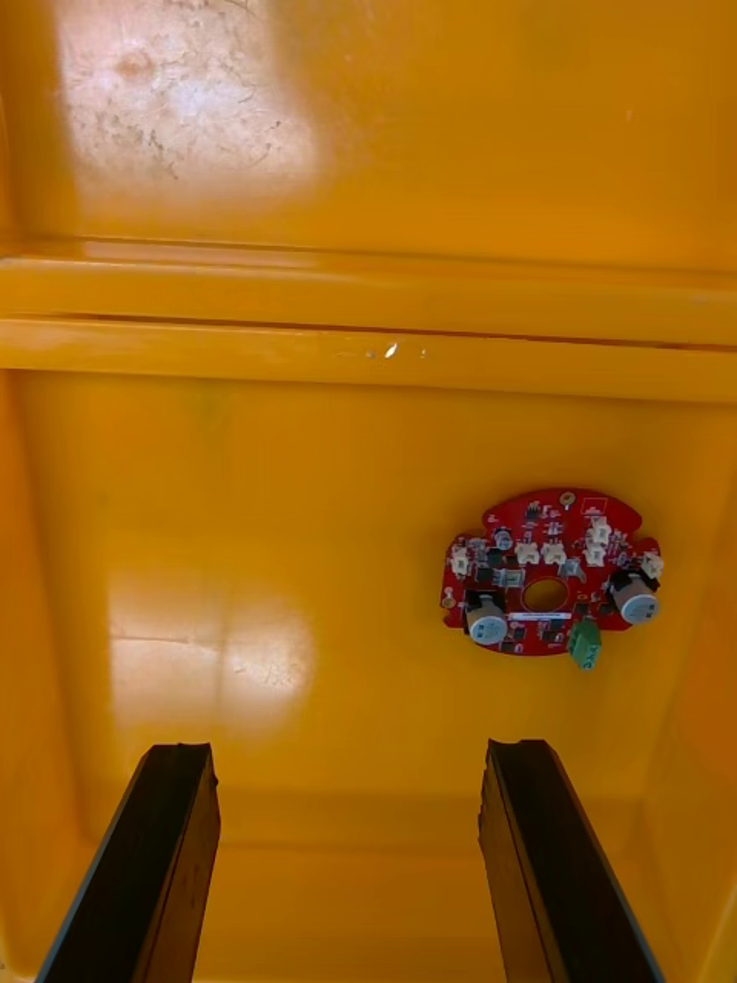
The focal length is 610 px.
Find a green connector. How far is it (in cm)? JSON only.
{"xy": [584, 642], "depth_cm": 26.5}
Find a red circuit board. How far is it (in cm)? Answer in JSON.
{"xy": [492, 561], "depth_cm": 25.3}
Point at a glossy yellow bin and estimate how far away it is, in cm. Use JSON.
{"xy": [257, 340], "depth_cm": 17.2}
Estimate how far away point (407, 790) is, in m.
0.317
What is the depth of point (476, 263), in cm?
22.4
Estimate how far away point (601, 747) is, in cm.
30.7
